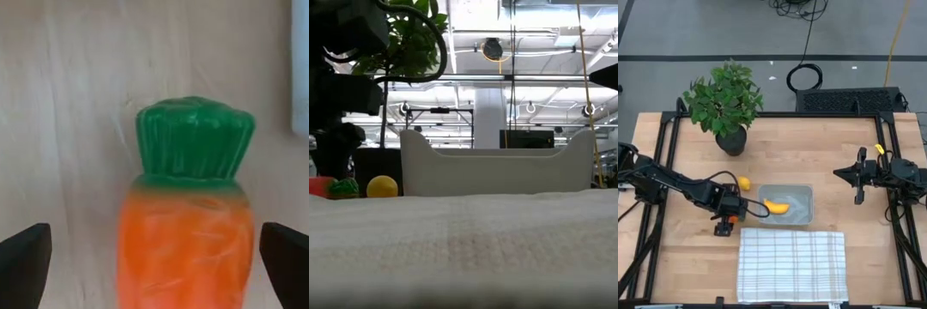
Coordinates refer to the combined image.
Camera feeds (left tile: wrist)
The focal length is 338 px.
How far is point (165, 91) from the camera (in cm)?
11.5
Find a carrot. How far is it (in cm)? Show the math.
Position in the image: (186, 236)
Endpoints: (118, 231), (254, 231)
Span in pixels = 254 - 118 = 136 px
Actual span ~ 3.6 cm
Depth = focal length * actual span / span in pixels = 338 * 3.6 / 136 = 8.9 cm
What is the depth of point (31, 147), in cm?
11.8
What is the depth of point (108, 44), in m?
0.113
